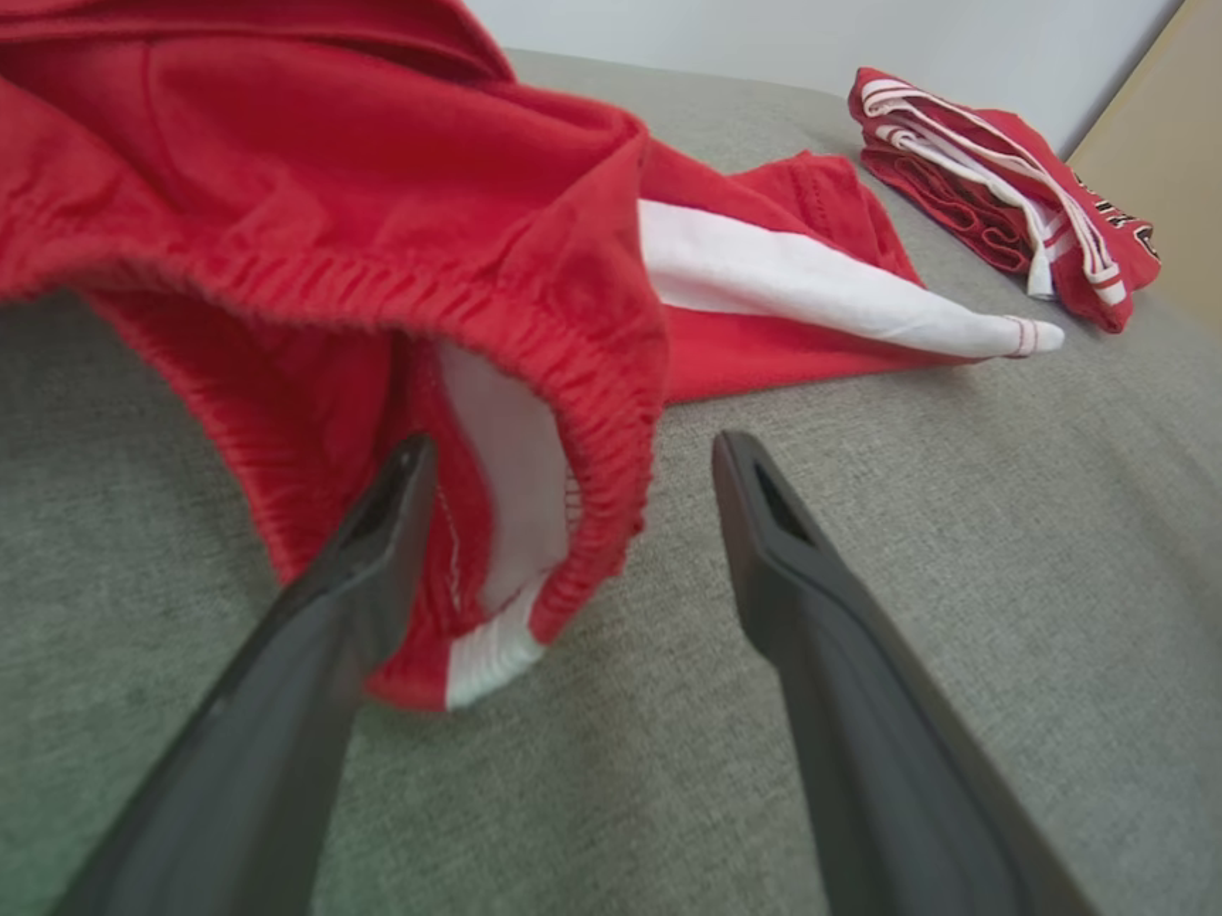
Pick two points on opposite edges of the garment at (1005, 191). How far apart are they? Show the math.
Physical size ≈ 15.7 cm
Opposite edges: (856, 76), (1133, 290)
Size in the image = √((1133 − 856)² + (290 − 76)²) = 350 px
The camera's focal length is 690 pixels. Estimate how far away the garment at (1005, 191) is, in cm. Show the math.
Depth = focal length × physical size ÷ size in the image = 690 × 15.7 ÷ 350 = 31.0 cm
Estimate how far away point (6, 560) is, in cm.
9.7
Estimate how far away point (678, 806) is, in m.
0.113
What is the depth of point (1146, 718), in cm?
16.1
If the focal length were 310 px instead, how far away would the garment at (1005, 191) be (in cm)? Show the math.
Depth = focal length × physical size ÷ size in the image = 310 × 15.7 ÷ 350 = 13.9 cm
